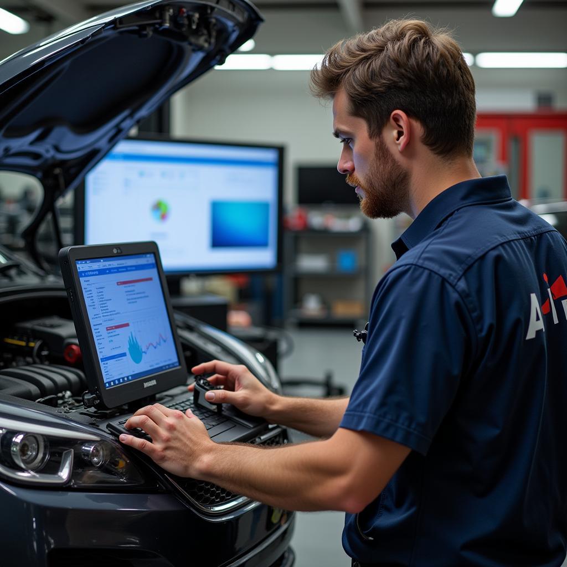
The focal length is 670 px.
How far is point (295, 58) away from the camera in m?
8.70

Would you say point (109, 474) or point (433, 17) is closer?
point (109, 474)

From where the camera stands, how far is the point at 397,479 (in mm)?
1125

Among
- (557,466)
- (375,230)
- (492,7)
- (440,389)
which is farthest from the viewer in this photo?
(375,230)

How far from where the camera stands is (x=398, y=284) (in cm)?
103

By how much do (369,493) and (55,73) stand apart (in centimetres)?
111

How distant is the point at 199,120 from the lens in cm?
1001

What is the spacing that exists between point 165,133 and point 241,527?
8.12 ft

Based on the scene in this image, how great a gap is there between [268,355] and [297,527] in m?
0.72

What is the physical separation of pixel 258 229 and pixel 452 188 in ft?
6.31

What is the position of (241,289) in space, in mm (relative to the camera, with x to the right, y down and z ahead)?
(-536, 74, 8508)

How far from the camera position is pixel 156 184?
105 inches

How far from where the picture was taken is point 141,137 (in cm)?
262

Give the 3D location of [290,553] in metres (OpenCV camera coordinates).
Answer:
(0.02, 0.65, 1.63)

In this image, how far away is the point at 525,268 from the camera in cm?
108

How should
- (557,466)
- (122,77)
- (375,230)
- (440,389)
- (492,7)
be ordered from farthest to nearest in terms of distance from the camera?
(375,230) > (492,7) > (122,77) > (557,466) > (440,389)

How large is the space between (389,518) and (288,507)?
171 mm

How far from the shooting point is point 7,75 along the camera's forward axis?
1.25 meters

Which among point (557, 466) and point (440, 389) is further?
point (557, 466)

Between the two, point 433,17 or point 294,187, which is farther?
point 294,187

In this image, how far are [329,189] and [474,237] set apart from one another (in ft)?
27.4

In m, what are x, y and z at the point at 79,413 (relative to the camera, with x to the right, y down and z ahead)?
(-0.41, 0.26, 1.35)

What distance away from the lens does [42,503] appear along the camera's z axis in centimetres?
108
